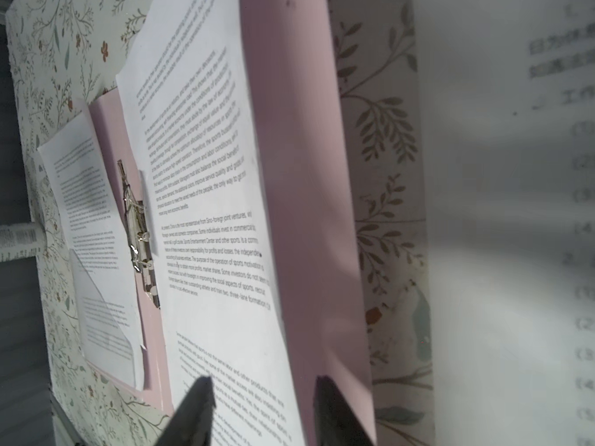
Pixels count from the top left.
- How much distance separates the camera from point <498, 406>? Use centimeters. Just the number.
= 12.4
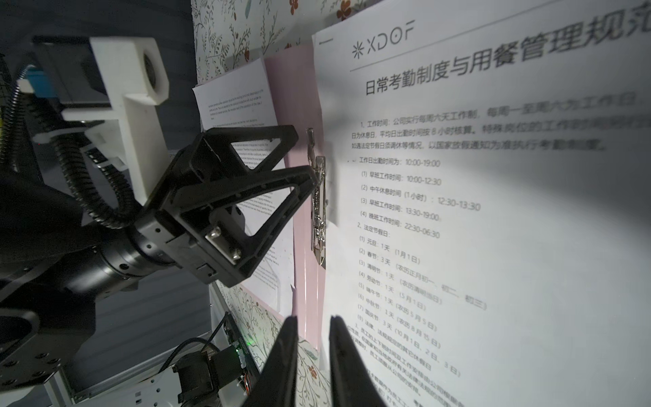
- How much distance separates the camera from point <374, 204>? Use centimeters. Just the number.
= 17.1
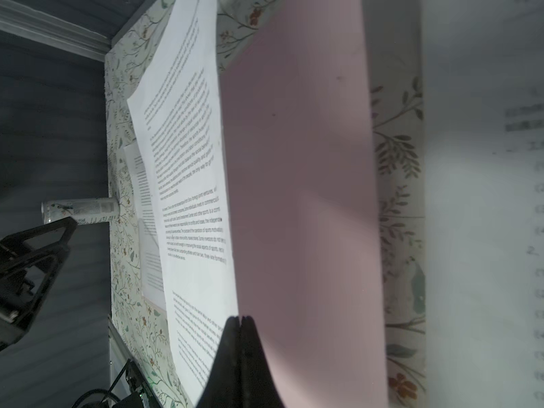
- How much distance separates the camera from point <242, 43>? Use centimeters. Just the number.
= 24.2
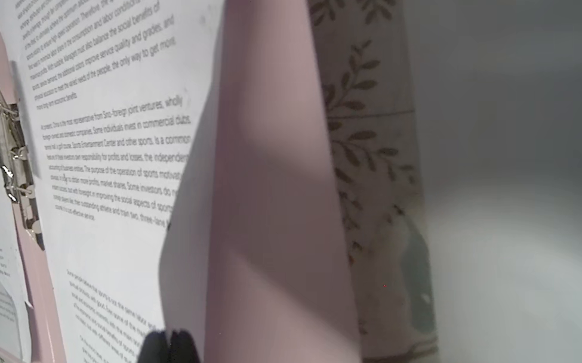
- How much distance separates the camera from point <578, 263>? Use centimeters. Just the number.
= 11.3
